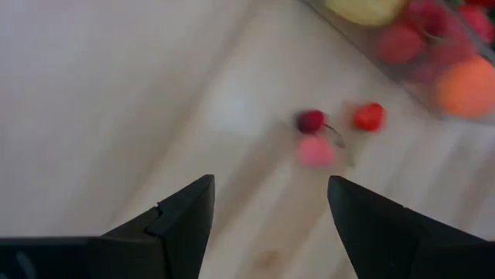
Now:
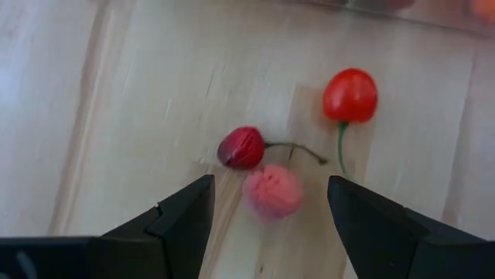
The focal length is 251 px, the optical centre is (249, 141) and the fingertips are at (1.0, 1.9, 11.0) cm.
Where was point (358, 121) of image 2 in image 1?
[367, 129]
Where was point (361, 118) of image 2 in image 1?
[369, 129]
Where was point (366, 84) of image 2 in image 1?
[379, 113]
